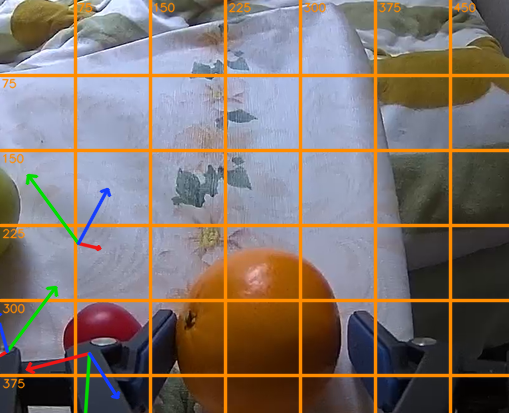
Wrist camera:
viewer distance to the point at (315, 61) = 0.267 m
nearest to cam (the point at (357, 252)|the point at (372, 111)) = the point at (357, 252)
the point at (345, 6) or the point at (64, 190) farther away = the point at (345, 6)
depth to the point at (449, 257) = 0.417 m
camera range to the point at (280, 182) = 0.218 m
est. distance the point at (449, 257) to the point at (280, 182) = 0.271 m
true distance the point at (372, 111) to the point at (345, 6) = 0.511 m
